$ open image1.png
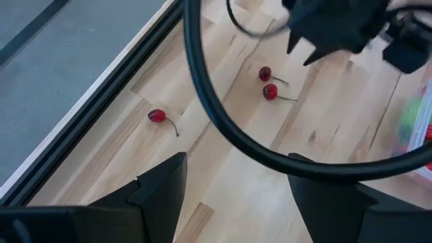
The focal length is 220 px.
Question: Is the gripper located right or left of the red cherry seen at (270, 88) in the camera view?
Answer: left

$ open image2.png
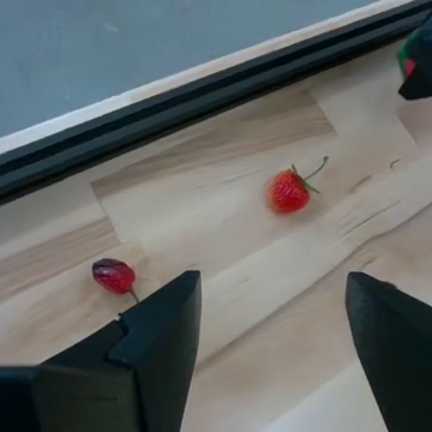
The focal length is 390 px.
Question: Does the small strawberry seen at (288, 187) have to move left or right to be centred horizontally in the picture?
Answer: left

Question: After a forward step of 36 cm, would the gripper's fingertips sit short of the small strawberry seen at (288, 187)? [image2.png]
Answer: no

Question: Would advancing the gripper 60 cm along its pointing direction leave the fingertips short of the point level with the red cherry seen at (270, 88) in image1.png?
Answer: no

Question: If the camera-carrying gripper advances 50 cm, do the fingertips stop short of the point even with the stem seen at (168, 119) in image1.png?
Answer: no

